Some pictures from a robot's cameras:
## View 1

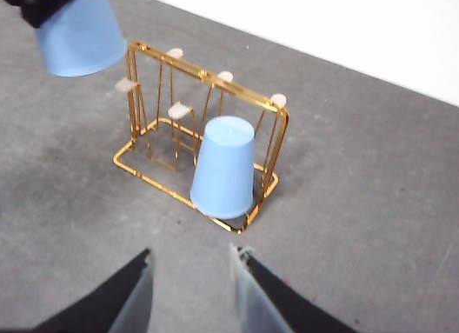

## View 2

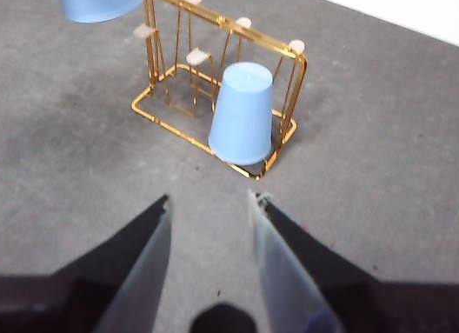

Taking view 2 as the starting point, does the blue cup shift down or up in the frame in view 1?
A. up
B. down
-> B
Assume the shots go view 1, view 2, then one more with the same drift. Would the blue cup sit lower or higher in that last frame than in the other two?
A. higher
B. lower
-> A
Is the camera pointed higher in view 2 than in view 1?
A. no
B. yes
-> A
